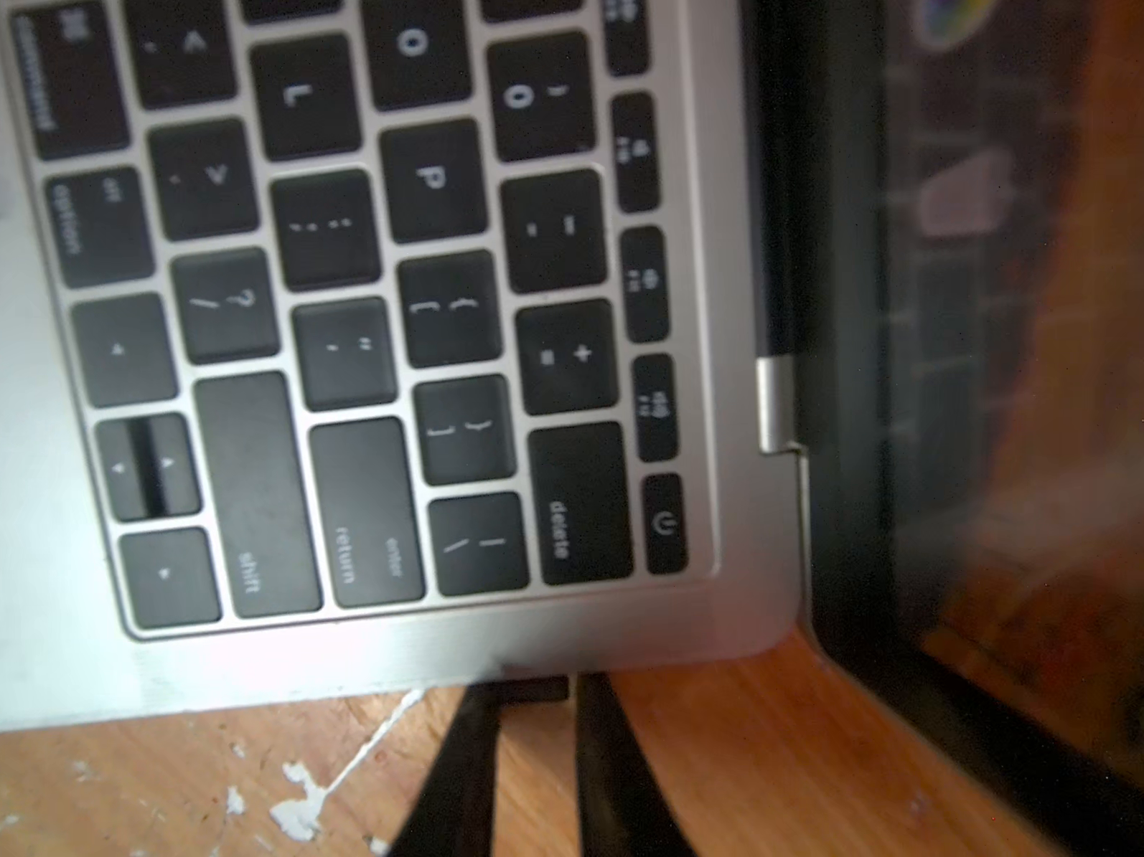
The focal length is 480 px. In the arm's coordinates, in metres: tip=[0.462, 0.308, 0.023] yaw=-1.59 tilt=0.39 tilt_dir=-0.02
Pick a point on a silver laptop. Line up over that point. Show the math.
Silver laptop: at (331, 392)
Spot straight below the gripper: (542, 691)
Gap right in the picture ≈ -0.036 m
Gap up in the picture ≈ 0.054 m
Picture right, in the arm's axes = (cos(yaw), sin(yaw)) = (cos(-1.59), sin(-1.59)) = (-0.019, -1.000)
Picture up, in the arm's axes = (-sin(yaw), cos(yaw)) = (1.000, -0.019)
Move = gap right × picture right + gap up × picture up = -0.036 × (-0.019, -1.000) + 0.054 × (1.000, -0.019) = (0.055, 0.035) m
Goal = tip + move = (0.462, 0.308) + (0.055, 0.035) = (0.517, 0.343) m
Distance to move = √(0.055² + 0.035²) = 0.065 m
Lined up to begin with (within 0.02 m)? 0.065 ≥ 0.02, so no
